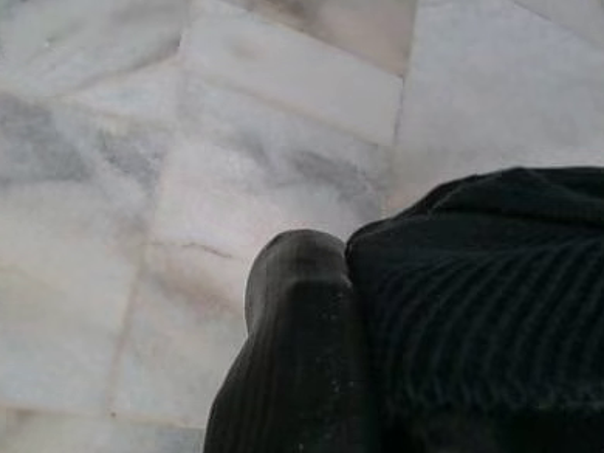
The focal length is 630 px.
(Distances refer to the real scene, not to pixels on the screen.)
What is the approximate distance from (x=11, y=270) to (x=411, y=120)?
1.775 feet

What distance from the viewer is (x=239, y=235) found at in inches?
30.31

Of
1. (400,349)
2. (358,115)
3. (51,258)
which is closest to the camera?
(400,349)

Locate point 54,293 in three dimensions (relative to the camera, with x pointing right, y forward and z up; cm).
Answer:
(-27.9, 71.1, -7.6)

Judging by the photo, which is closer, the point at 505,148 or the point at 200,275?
the point at 200,275

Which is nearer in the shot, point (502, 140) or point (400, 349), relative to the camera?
point (400, 349)

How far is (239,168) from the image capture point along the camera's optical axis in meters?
0.80

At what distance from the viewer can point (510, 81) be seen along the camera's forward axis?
2.989 ft

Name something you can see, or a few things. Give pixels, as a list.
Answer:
- cloth [581,298]

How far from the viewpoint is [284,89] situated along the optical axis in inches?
33.29

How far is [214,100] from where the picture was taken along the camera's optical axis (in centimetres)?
82.3

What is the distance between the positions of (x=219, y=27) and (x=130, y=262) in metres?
0.35

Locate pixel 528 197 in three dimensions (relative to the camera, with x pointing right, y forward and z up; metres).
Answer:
(0.030, 0.083, 0.004)

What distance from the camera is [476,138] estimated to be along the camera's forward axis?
87.3 cm

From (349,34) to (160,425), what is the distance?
57.5cm

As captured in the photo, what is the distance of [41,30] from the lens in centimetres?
81.4

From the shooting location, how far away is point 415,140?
0.86 meters

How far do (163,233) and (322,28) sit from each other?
1.224 feet
